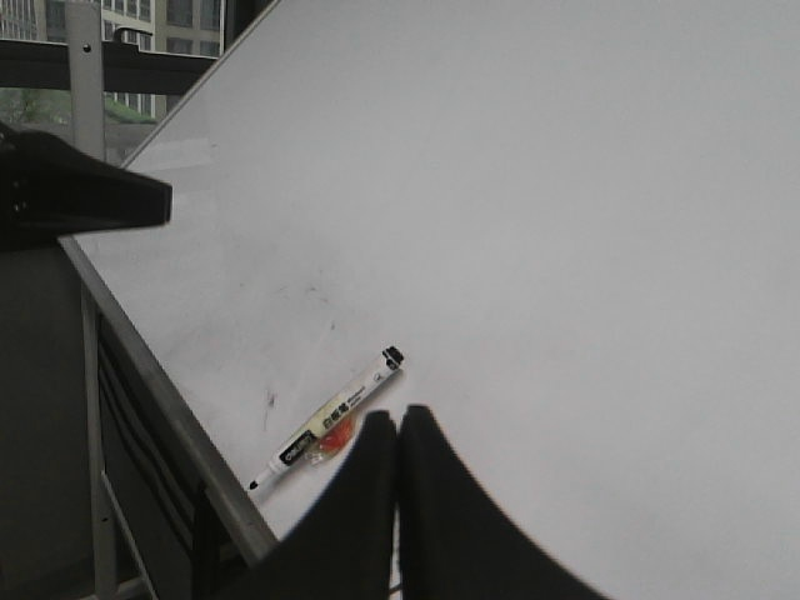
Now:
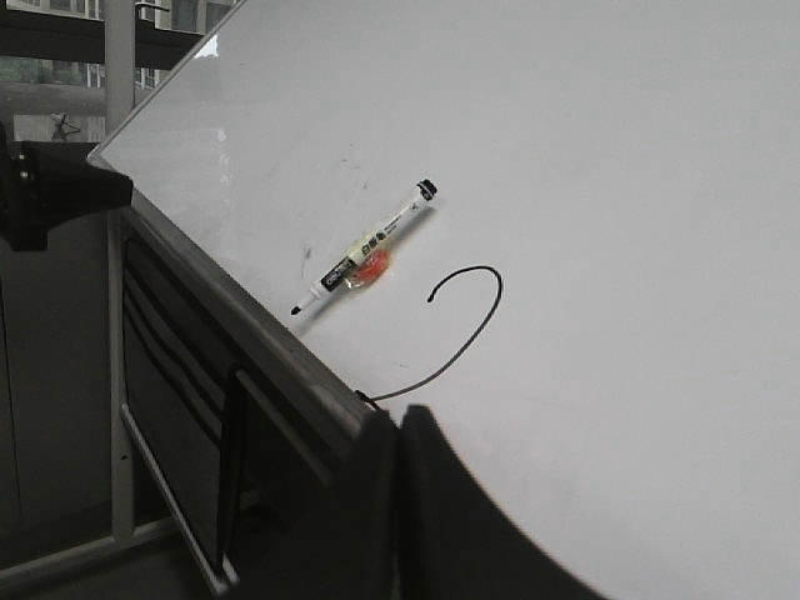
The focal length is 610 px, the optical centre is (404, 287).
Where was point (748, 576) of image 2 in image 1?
out of view
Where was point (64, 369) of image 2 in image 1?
[41, 434]
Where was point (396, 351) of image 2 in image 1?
hidden
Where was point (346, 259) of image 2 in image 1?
[307, 433]
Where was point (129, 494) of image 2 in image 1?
[111, 552]
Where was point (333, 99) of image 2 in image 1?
[304, 209]
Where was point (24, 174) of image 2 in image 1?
out of view
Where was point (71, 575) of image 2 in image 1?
out of view
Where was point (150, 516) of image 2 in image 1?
[134, 571]
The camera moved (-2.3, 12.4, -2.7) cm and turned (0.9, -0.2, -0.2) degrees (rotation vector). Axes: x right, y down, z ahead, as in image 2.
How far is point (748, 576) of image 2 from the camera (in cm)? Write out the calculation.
Match in image 1: out of view, so can't triangulate
Depth ≈ 24.1 cm
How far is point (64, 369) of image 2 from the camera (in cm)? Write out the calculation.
Match in image 1: (41, 434)
Lens distortion: small
Without the rotation = (41, 434) rotated by (-0.9, 0.2, 0.2) degrees = (42, 443)
Shift in y = 443 - 369 = 74 px
Pixels from centre = 443 - 287 = 156 px
Depth = (focal length × move down - pixels from centre × move ahead) / shift = (610 × 12.4 - 156 × (-2.7)) / 74 = (7564 - (-421.2)) / 74 = 7985.2 / 74 = 107.9 cm
